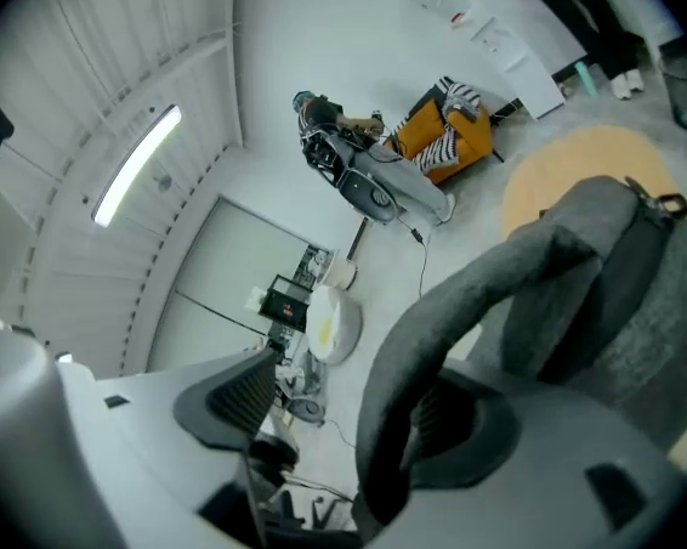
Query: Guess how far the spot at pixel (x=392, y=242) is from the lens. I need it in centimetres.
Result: 200.6 centimetres
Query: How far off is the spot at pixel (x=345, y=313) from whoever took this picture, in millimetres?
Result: 1759 millimetres
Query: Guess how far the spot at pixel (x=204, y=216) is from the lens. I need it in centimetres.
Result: 237.7 centimetres
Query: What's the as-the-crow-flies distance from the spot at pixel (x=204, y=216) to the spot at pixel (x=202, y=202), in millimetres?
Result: 250 millimetres
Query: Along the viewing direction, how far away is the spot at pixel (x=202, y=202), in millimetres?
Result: 2339 millimetres
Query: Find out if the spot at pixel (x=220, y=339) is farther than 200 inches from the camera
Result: no
